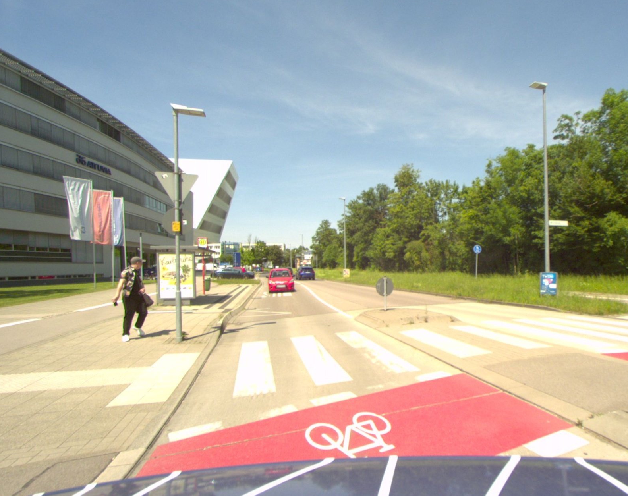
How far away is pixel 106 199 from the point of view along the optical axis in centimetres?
3132

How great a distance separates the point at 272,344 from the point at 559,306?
31.7 feet

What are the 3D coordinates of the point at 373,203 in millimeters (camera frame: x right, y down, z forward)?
(12133, -8517, 68787)

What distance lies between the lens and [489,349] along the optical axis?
612cm

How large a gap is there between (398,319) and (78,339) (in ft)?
24.9

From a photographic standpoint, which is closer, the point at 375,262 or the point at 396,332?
the point at 396,332

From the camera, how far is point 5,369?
7116 mm

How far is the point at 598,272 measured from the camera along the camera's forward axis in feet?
66.4

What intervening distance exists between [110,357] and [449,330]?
7129mm

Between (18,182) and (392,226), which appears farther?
(392,226)

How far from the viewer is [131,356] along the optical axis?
788 centimetres

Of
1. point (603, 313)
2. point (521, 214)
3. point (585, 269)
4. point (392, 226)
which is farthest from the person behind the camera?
point (392, 226)

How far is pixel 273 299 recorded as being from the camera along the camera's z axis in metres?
20.5

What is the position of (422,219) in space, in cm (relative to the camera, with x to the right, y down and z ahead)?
(1534, -398, 4809)

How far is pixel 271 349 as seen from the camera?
794 cm

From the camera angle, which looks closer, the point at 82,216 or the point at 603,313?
the point at 603,313

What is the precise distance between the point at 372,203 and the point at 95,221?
46.9m

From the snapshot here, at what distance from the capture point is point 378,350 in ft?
22.9

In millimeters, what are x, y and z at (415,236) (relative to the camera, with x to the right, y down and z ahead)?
(14322, -1648, 48268)

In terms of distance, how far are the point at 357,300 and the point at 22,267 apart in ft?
105

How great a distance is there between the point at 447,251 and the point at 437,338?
109ft

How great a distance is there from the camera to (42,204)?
3791cm

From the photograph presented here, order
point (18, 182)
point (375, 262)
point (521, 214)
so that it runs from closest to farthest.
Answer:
point (521, 214), point (18, 182), point (375, 262)
